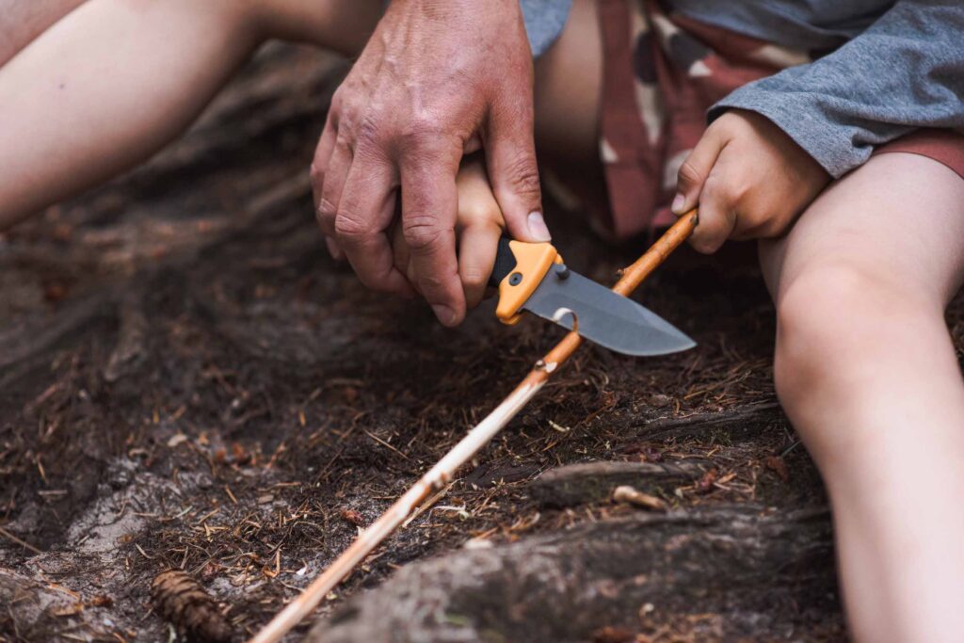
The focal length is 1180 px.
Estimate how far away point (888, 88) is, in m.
0.619
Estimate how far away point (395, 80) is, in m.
0.624
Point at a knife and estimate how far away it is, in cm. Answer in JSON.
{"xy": [575, 303], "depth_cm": 58.0}
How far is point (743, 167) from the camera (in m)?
0.610
